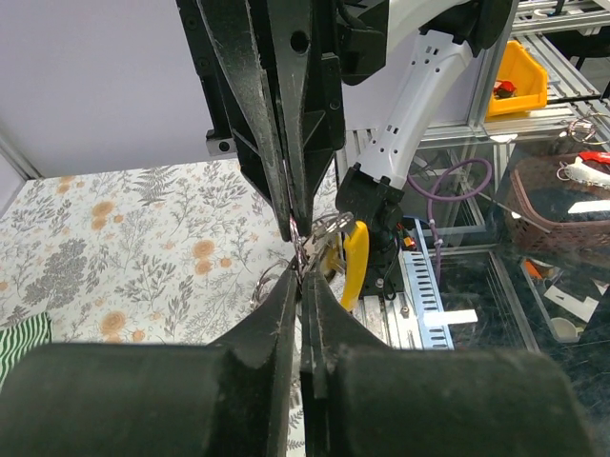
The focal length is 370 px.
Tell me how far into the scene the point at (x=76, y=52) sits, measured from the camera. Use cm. 67.9 centimetres.
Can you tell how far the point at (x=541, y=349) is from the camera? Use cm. 47.9 centimetres.
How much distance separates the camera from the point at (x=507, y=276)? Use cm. 55.5 centimetres.
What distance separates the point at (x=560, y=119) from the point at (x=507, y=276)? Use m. 0.455 metres.
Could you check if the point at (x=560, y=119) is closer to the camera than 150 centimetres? Yes.
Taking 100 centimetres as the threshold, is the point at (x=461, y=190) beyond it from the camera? No.
